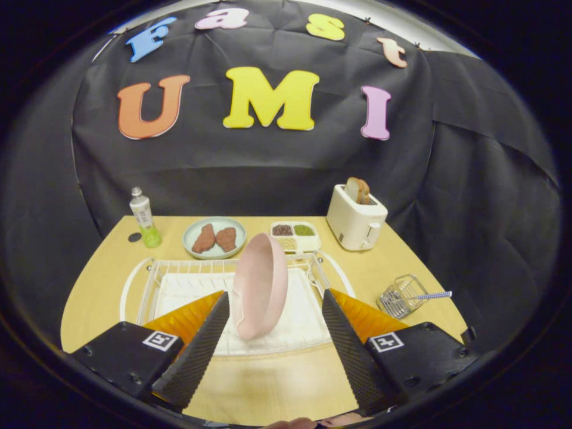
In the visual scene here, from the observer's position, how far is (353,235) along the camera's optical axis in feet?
1.812

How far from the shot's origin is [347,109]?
2.186 feet

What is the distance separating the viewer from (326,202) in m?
0.857

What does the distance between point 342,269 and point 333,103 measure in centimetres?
71.5

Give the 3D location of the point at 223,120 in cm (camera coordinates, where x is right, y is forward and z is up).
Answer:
(-22.5, 59.2, 39.7)

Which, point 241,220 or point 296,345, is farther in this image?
point 241,220

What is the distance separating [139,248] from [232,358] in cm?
48.9

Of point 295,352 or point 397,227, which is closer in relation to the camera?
point 295,352

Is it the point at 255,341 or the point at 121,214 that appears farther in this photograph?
the point at 121,214

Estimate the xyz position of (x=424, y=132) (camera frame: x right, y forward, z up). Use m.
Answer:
(0.760, 0.740, 0.517)

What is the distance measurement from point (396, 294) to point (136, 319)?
1.930ft

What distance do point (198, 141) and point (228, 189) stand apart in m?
0.252

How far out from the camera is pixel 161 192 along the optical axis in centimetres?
65.9

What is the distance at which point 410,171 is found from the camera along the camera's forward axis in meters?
0.851

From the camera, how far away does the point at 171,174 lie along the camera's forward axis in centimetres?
63.7

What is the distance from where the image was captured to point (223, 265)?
1.543 feet

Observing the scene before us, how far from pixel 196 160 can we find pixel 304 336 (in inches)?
28.19

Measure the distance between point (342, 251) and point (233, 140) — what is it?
585 mm

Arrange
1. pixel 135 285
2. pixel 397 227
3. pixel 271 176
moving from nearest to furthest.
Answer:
1. pixel 135 285
2. pixel 271 176
3. pixel 397 227

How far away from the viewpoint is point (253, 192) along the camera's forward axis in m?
0.764

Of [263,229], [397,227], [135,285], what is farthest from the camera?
[397,227]

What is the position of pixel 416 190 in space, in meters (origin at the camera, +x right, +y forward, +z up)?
(0.753, 0.909, 0.159)

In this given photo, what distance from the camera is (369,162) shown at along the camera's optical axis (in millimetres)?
809
